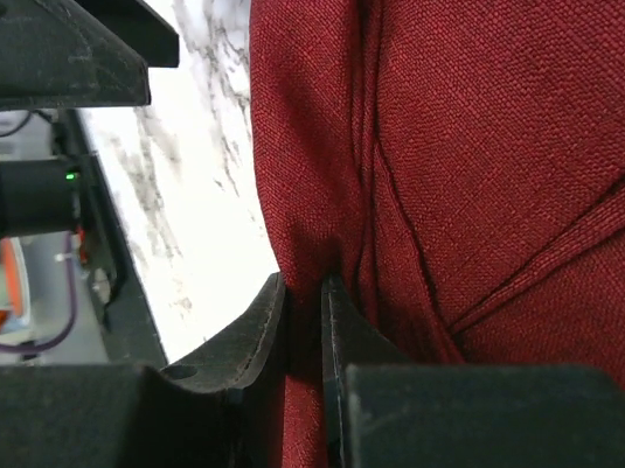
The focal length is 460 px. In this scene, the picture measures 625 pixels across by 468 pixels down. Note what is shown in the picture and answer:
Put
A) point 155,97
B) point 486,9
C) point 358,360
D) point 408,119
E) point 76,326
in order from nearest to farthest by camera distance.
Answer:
point 358,360 < point 486,9 < point 408,119 < point 155,97 < point 76,326

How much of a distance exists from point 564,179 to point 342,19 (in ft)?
0.235

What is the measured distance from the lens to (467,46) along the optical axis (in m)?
0.108

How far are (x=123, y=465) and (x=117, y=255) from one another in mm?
351

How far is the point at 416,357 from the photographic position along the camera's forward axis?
133 millimetres

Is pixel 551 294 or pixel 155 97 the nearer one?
pixel 551 294

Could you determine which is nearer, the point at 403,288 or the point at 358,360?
the point at 358,360

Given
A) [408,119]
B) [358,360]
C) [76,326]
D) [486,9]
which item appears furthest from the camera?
[76,326]

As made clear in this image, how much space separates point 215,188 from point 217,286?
51 mm

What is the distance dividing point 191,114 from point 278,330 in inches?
6.50

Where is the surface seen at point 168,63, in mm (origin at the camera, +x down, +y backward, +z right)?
(-60, -160, -50)

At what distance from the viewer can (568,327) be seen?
0.103m

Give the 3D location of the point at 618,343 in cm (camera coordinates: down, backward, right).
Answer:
(2.3, -9.5, 6.5)

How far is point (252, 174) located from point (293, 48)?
7.6 cm

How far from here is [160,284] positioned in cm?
30.4

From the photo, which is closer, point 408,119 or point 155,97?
point 408,119

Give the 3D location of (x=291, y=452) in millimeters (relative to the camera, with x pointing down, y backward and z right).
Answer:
(71, -151, -7)

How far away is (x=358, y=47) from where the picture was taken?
12.8cm

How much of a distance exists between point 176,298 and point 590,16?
25.5 centimetres

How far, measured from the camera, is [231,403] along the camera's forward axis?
5.7 centimetres

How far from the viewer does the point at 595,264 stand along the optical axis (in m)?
0.096

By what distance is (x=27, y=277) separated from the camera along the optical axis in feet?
2.163

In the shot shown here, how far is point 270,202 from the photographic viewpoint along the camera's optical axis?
0.136 m
